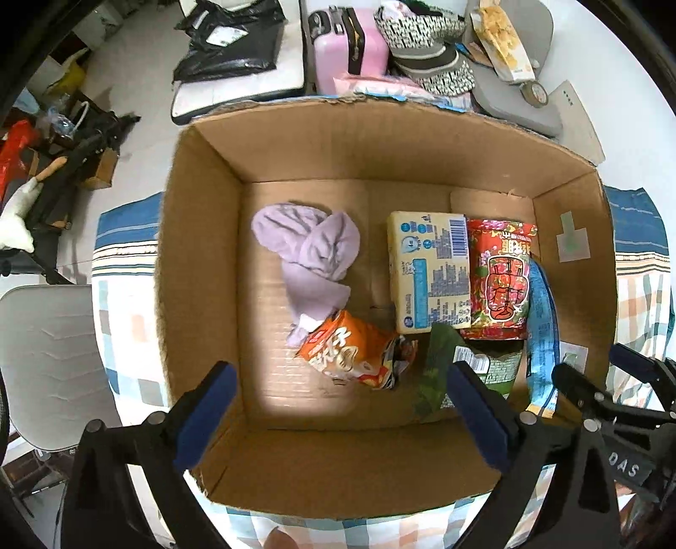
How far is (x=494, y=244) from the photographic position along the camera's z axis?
0.191m

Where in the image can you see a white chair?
(46,362)

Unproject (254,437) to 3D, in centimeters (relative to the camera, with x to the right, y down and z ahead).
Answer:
(-7.8, 13.7, 19.8)

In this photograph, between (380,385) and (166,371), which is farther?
(380,385)

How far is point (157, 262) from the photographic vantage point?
111 millimetres

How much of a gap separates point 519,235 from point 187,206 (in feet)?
0.849

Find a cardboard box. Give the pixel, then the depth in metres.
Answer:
[202,236], 0.154 metres

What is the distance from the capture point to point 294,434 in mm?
205

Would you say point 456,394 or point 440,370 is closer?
point 456,394

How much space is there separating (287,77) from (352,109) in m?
0.628

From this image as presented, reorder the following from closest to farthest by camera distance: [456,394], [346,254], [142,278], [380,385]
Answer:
[456,394]
[380,385]
[346,254]
[142,278]

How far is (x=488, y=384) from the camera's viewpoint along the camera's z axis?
6.42 inches

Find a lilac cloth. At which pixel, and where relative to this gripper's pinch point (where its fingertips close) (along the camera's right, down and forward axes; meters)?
(309, 257), offset (-0.021, -0.054, 0.042)

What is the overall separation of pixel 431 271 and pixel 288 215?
109 millimetres

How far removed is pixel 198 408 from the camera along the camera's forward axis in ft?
0.237

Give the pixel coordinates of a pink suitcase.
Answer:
[346, 46]

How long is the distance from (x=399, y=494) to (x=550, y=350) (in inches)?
6.09

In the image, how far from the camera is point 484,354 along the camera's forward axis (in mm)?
169

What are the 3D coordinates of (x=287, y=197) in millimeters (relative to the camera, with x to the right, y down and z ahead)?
(-47, -78, 215)

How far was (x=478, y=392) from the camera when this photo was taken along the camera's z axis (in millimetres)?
80

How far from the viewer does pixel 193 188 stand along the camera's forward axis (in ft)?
0.447

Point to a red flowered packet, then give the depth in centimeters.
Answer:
[502, 279], 19.2 centimeters

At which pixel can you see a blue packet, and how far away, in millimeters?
(543,333), 161 millimeters
